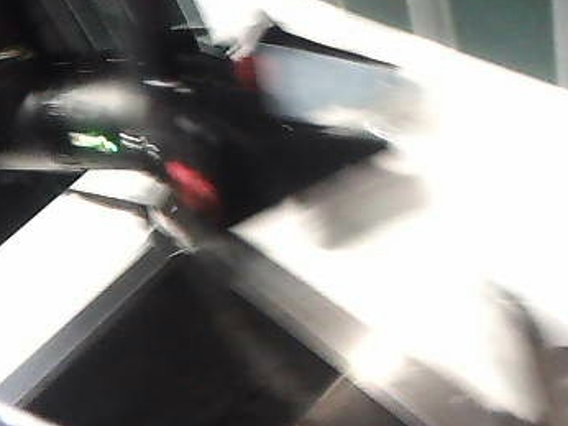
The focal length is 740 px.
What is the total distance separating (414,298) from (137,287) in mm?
152

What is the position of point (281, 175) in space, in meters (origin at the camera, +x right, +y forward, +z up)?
(-0.001, 0.296, 0.015)

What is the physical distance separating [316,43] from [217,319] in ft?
0.603

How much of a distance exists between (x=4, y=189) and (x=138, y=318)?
0.109 metres

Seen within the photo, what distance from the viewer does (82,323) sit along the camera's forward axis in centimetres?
40.3

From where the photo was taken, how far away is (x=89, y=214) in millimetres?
462

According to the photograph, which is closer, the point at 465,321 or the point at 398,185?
the point at 465,321

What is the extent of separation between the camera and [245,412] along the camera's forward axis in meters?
0.497

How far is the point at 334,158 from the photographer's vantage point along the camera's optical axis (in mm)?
293

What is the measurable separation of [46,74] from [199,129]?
82 mm

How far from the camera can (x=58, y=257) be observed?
1.462 ft

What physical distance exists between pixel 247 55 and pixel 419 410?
0.573 feet

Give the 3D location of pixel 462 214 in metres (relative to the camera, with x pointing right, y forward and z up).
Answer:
(0.089, 0.375, -0.001)

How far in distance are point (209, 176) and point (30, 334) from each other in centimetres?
18.7

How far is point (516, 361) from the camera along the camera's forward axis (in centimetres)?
31.8

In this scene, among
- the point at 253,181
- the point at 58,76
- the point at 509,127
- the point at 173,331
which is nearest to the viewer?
the point at 253,181

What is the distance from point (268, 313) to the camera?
0.382 meters

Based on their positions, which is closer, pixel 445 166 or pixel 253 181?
pixel 253 181

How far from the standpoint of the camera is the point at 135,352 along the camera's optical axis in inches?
16.37

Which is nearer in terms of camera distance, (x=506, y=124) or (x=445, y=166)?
(x=506, y=124)

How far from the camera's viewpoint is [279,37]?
1.109 feet

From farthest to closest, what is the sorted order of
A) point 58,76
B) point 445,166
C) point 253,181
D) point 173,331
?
point 173,331
point 445,166
point 58,76
point 253,181

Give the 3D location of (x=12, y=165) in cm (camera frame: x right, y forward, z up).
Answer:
(-12.3, 33.4, 2.1)
